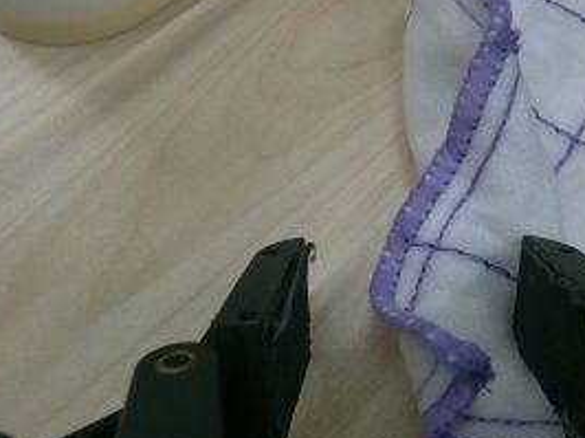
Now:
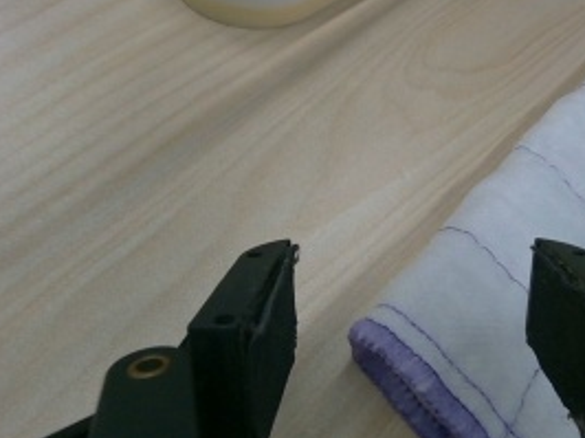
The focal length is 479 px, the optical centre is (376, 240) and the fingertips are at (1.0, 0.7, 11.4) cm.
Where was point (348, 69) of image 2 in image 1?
[184, 84]
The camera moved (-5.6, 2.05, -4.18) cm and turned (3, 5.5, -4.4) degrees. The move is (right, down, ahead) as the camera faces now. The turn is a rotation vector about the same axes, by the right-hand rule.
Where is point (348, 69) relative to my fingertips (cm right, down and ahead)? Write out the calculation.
In image 1: (184, 84)
Lens distortion: small
Without the rotation = (184, 84) rotated by (-3, -5.5, 4.4) degrees = (144, 89)
Parallax in x = 144 - 348 = -204 px
Pixels from centre = 144 - 376 = -232 px
Depth = (focal length × move right - pixels from centre × move ahead) / parallax = (479 × (-5.6) - (-232) × (-4.18)) / (-204) = (-2682.4 - 969.76) / (-204) = -3652.16 / (-204) = 17.9 cm
Right of the camera = (x - centre x) × depth / focal length = (348 - 376) × 17.9 / 479 = -1.0 cm
Down from the camera = (y - centre y) × depth / focal length = (69 - 240) × 17.9 / 479 = -6.4 cm
Offset = (right, down, depth) - fingertips = (-1.0, -6.4, 17.9) - (1.0, 0.7, 11.4) = (-2.0, -7.1, 6.5) cm
Between the fingers? no
